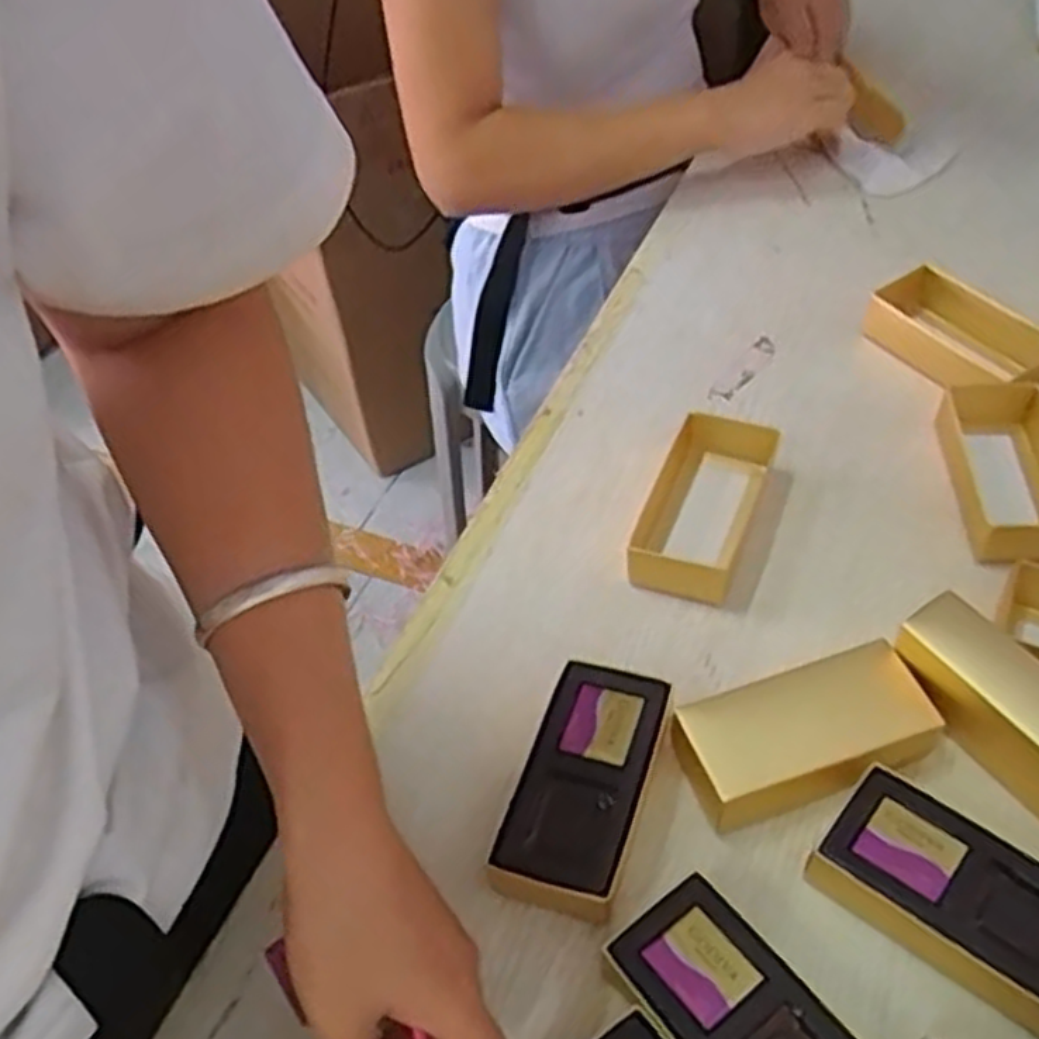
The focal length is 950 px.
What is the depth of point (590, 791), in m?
0.430
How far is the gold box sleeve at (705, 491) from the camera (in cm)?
55.2
